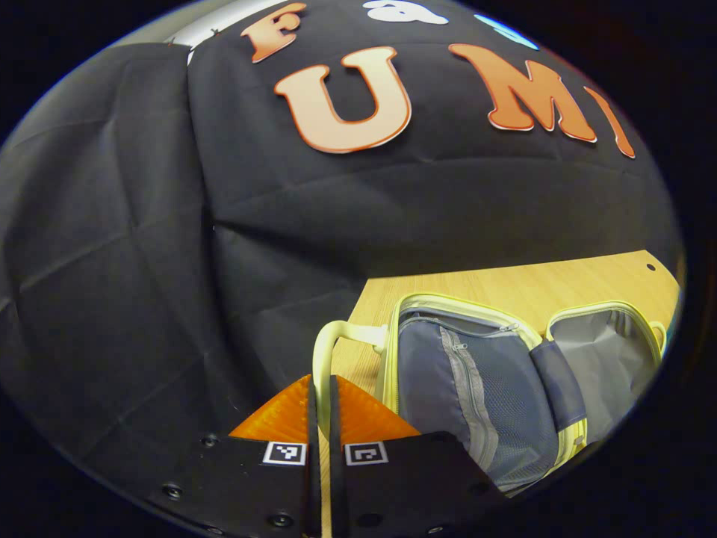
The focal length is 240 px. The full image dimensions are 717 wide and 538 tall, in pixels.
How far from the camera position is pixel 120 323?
1.000 ft

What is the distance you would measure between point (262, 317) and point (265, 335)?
58 millimetres

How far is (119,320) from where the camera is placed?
304mm

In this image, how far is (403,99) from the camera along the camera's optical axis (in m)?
0.307

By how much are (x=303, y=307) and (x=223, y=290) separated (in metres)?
0.219

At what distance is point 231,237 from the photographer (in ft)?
1.724

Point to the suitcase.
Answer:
[479,388]

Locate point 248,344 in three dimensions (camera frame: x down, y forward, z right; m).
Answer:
(0.233, 0.567, -0.292)

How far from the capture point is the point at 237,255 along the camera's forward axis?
0.536 meters

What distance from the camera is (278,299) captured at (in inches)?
22.80

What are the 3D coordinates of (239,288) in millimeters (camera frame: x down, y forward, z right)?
(58, 559, -305)

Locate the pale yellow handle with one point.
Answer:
(324, 358)

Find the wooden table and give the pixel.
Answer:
(517, 287)

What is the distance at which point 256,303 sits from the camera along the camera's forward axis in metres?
0.572

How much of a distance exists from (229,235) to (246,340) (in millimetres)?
322

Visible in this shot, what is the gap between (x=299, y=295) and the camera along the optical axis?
0.582m

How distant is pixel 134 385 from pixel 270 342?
0.398 meters
